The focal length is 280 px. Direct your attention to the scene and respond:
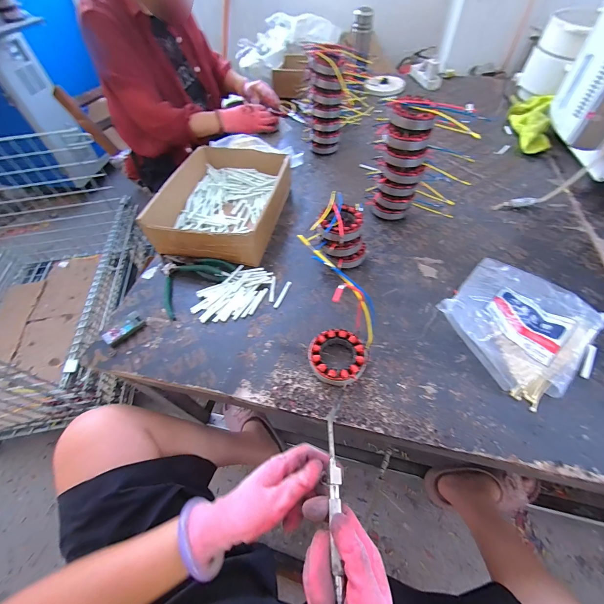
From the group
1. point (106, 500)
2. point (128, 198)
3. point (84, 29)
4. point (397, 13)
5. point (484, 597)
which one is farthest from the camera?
point (397, 13)

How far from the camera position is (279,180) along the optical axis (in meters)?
0.611

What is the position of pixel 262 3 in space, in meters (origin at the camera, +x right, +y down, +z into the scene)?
(-0.210, -1.573, 1.461)

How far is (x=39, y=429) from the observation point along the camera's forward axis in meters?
0.861

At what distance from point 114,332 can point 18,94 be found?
1572mm

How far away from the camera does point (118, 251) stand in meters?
0.984

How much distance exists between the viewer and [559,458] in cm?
35.5

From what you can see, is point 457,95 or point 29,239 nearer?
point 457,95

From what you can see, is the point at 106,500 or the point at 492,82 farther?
the point at 492,82

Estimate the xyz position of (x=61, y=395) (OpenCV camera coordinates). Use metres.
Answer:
(-0.595, 0.232, 0.686)

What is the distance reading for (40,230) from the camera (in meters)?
1.145

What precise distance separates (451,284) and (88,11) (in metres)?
1.025

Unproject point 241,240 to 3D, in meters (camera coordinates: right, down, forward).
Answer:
(-0.113, -0.115, 0.521)

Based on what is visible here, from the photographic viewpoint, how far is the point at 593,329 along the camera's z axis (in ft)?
1.480

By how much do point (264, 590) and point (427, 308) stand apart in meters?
0.497

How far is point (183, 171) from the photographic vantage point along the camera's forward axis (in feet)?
2.110

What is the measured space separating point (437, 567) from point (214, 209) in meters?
1.039

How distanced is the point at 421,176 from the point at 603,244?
400 millimetres

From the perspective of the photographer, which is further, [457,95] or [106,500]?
[457,95]

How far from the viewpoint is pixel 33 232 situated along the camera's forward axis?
1152mm

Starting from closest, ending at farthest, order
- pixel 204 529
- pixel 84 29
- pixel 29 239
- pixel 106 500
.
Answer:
pixel 204 529
pixel 106 500
pixel 84 29
pixel 29 239

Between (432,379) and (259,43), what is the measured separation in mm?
1612

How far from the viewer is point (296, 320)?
50.7 centimetres
